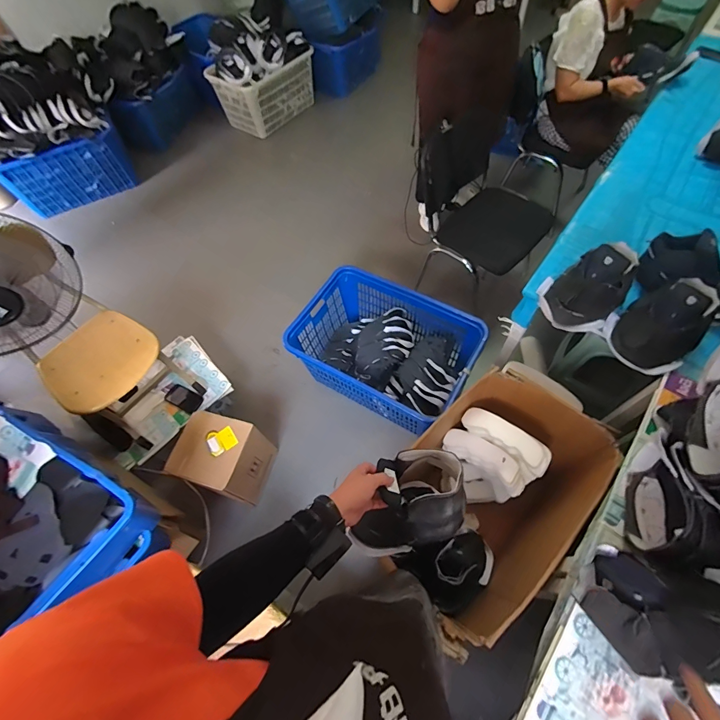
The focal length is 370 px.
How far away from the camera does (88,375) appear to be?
4.108 feet

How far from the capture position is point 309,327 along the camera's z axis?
1653 mm

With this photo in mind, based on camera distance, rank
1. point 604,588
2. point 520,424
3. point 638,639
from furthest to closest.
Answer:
point 520,424
point 604,588
point 638,639

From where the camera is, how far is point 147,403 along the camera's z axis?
5.184ft

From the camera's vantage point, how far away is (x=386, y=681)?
0.376 m

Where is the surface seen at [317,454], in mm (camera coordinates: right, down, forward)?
(-223, 493, 1944)

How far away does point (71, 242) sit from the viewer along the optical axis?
225.3cm

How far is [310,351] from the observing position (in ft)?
5.703

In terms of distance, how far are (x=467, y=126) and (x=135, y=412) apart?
1822 millimetres

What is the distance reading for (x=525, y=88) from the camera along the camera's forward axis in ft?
6.498

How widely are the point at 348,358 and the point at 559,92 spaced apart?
5.416 feet

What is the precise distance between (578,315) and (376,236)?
4.846 feet

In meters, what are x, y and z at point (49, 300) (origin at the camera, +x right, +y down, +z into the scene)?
(-0.866, -0.167, 1.051)

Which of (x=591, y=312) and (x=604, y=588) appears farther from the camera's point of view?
(x=591, y=312)

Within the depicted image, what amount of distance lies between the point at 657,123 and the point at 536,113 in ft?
2.448

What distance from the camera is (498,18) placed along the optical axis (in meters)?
1.444

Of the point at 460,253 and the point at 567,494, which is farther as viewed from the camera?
the point at 460,253

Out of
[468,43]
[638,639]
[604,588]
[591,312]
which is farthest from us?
[468,43]

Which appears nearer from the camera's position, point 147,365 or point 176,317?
point 147,365

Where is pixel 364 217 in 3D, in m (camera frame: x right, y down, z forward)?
(0.032, -0.883, 2.296)

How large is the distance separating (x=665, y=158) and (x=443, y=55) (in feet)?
3.216

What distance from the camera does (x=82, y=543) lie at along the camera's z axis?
90.2 cm

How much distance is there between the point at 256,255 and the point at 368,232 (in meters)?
0.693
